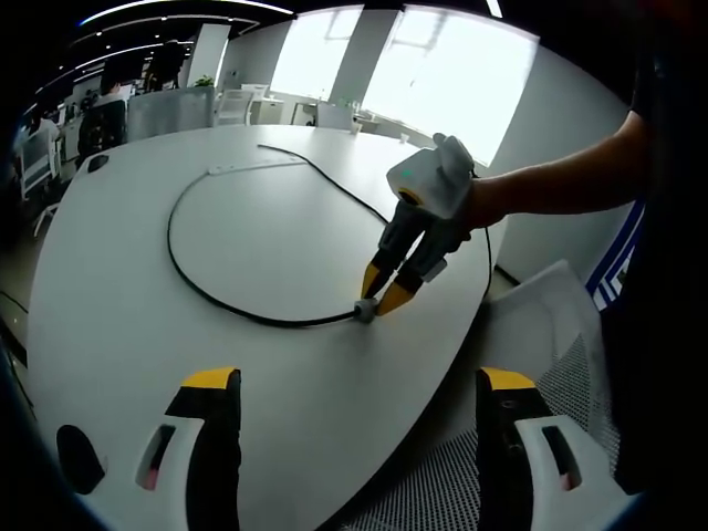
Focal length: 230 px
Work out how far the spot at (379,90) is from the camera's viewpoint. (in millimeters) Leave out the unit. 2481
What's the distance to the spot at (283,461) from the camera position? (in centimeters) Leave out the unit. 13.0
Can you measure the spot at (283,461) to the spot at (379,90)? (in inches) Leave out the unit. 137.4
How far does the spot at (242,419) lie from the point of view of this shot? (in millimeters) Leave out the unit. 145
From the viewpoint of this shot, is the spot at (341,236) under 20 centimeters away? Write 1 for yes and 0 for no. 0
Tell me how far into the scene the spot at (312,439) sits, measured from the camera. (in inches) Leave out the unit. 6.0
